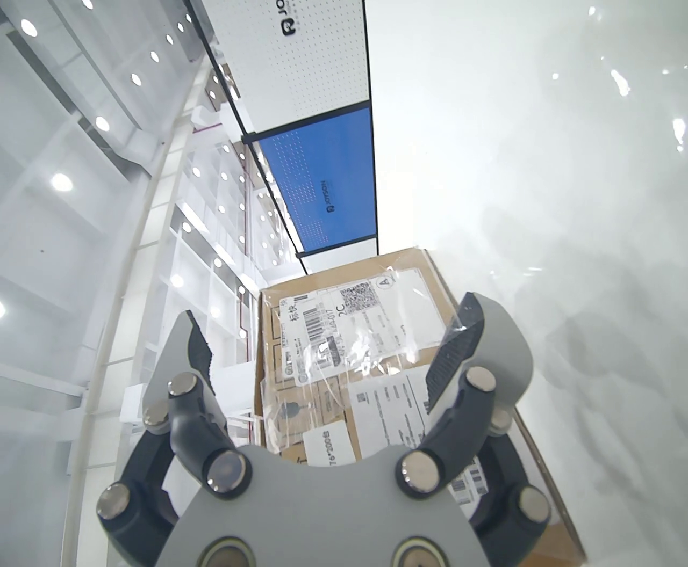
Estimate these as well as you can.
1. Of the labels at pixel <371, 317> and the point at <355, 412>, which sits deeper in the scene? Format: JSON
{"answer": "labels at pixel <371, 317>"}
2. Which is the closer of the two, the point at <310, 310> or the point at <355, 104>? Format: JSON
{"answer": "point at <310, 310>"}
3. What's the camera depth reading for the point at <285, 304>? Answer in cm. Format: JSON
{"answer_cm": 24.0}
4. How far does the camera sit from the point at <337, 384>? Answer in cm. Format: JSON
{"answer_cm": 19.2}
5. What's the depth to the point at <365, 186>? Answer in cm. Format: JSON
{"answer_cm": 264.2}
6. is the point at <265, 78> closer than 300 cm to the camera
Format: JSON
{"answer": true}
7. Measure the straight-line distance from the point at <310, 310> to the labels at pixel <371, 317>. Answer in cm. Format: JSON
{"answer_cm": 5.4}
